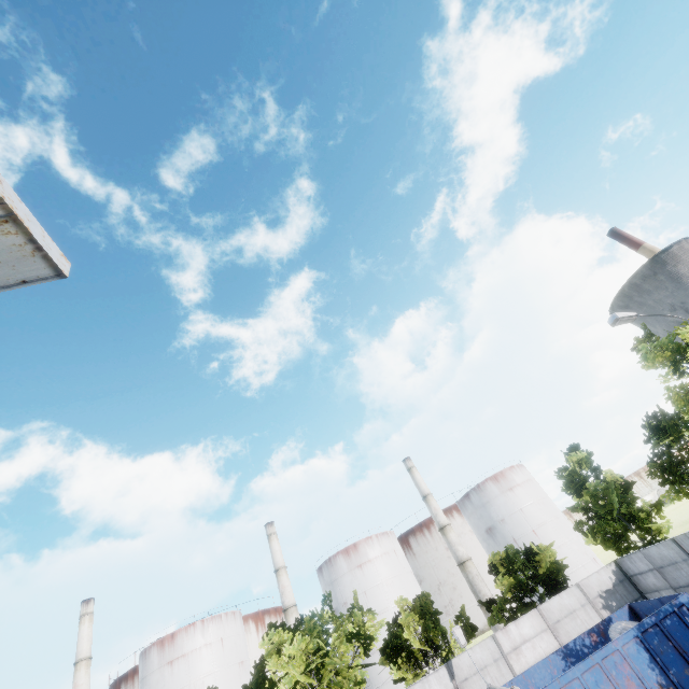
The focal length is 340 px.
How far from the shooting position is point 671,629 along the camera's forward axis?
44.1 ft

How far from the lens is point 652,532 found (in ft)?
69.8

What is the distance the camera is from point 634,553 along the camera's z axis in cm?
1934

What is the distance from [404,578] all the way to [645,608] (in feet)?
121

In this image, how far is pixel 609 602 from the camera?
19578mm

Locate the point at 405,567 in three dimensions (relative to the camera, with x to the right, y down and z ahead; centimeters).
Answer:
(860, 3159, 4872)

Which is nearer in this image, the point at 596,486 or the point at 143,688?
the point at 596,486

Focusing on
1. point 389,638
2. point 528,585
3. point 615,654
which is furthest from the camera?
point 528,585

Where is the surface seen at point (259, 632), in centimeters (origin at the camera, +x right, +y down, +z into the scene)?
(-1913, 6520, 7800)

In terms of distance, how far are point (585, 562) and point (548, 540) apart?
4627mm

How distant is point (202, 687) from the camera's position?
132 ft

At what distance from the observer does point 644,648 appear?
13.1 metres

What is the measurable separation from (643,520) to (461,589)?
225 feet

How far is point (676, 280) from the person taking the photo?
7994cm

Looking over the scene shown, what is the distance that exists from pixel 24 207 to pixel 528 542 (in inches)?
2379

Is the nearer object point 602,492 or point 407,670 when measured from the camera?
point 407,670

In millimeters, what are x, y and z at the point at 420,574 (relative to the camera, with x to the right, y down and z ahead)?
(17570, 53208, 79750)

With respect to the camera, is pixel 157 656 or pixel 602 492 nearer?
pixel 602 492

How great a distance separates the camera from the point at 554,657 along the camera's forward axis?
1619 centimetres

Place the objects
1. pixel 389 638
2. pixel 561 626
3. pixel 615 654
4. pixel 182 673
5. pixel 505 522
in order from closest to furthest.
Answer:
pixel 615 654, pixel 561 626, pixel 389 638, pixel 182 673, pixel 505 522

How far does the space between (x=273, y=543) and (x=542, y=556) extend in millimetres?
39543

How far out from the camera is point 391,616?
43.0m

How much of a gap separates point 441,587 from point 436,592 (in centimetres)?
174
